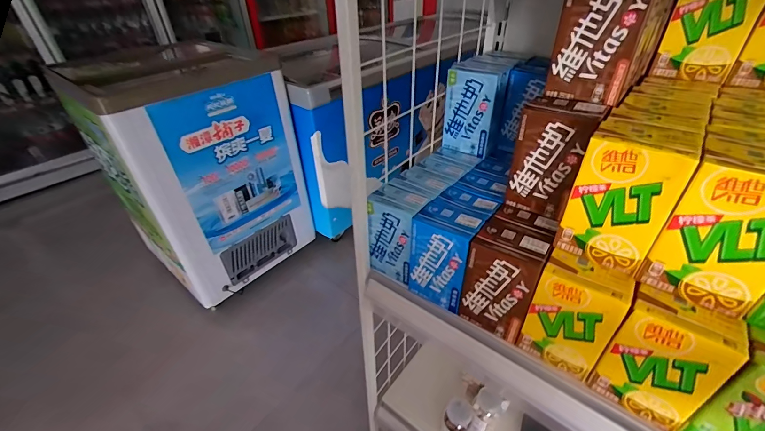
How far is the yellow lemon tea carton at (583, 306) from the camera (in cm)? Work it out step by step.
Edges: (598, 266), (549, 364)
Actual size: about 9.9 cm
Apparent size = sqrt((598 - 549)^2 + (364 - 266)^2) = 110 px
Focal length: about 340 px
Distance = focal length * actual size / apparent size = 340 * 9.9 / 110 = 30.6 cm
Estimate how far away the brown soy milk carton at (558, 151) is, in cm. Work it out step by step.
Edges: (574, 100), (534, 213)
Actual size: about 11.7 cm
Apparent size = sqrt((574 - 534)^2 + (213 - 100)^2) = 120 px
Distance = focal length * actual size / apparent size = 340 * 11.7 / 120 = 33.1 cm
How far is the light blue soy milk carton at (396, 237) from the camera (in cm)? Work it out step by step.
Edges: (398, 179), (373, 268)
Actual size: about 11.1 cm
Apparent size = sqrt((398 - 373)^2 + (268 - 179)^2) = 92 px
Distance = focal length * actual size / apparent size = 340 * 11.1 / 92 = 41.0 cm
